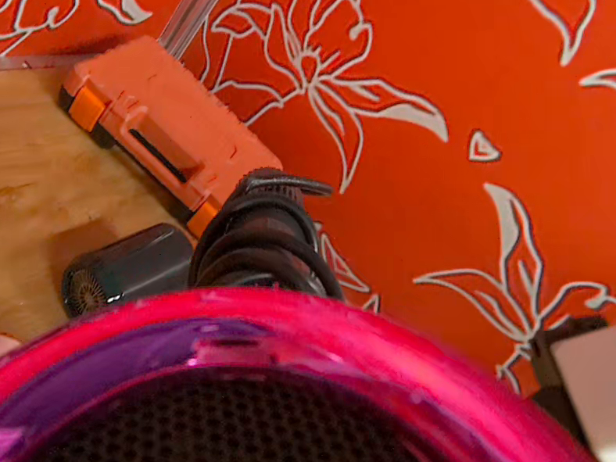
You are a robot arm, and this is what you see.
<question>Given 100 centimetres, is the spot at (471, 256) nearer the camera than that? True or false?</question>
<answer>true</answer>
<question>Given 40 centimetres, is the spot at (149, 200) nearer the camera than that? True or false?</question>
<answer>false</answer>
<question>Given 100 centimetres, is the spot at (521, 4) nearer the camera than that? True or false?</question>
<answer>true</answer>
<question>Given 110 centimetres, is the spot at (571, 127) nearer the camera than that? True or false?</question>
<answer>true</answer>
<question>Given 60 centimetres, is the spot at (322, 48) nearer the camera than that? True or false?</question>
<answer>false</answer>
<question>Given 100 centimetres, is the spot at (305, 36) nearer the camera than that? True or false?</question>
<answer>true</answer>
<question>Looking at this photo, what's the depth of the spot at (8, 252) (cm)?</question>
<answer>From the viewpoint of this photo, the spot at (8, 252) is 44 centimetres away.</answer>
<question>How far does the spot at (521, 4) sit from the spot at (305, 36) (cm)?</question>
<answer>The distance of the spot at (305, 36) from the spot at (521, 4) is about 28 centimetres.</answer>
